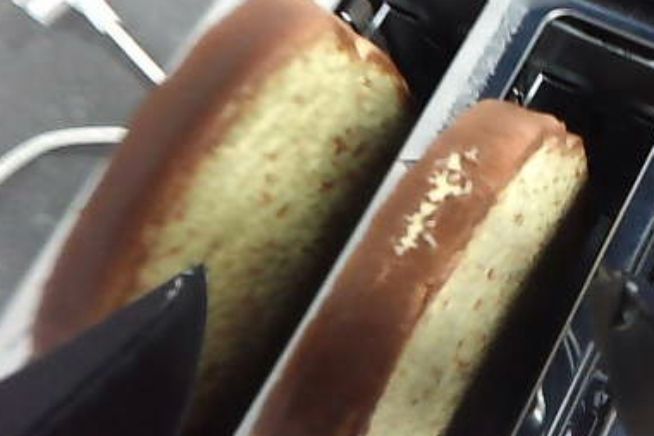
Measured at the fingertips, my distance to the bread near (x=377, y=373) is 1.4 cm.
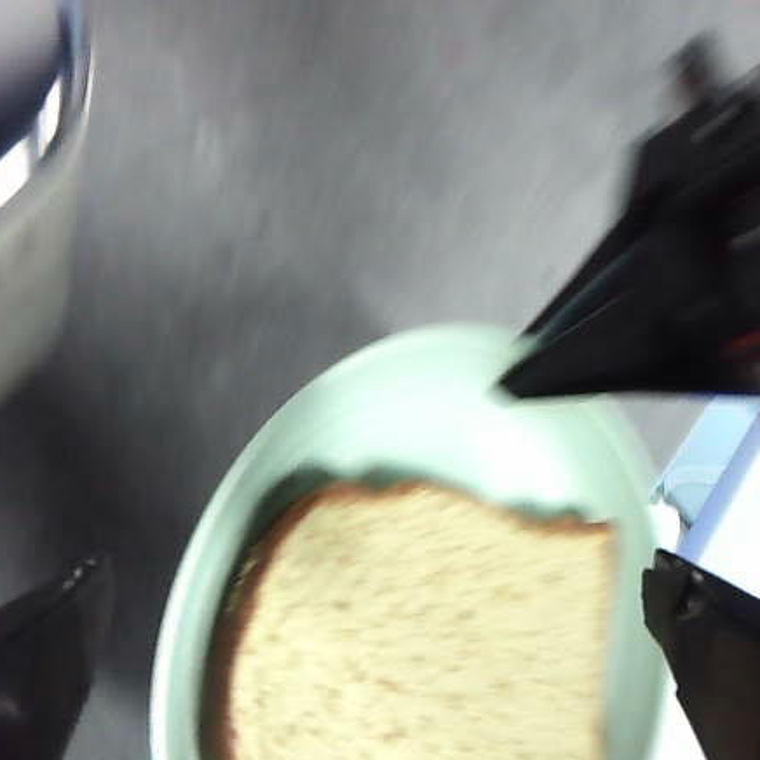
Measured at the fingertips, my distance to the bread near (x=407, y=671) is 10.5 cm.
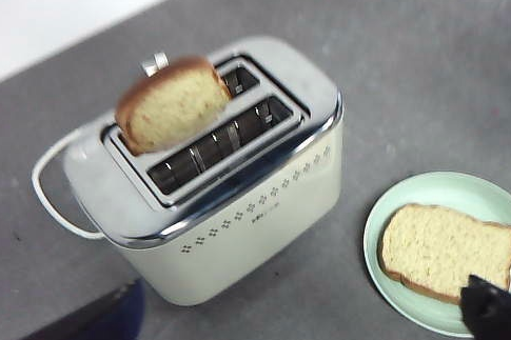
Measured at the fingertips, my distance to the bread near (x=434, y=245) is 43.1 cm.
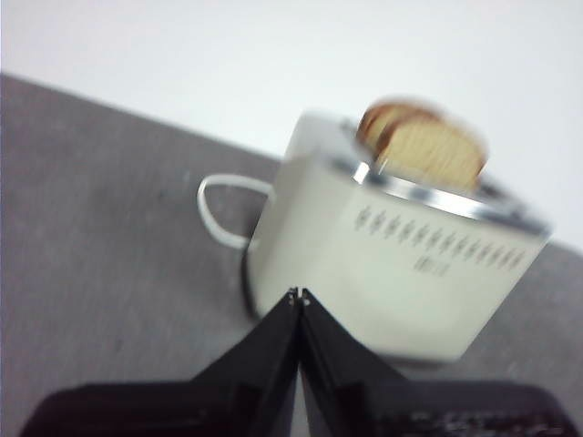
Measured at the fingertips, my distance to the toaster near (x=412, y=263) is 23.9 cm.
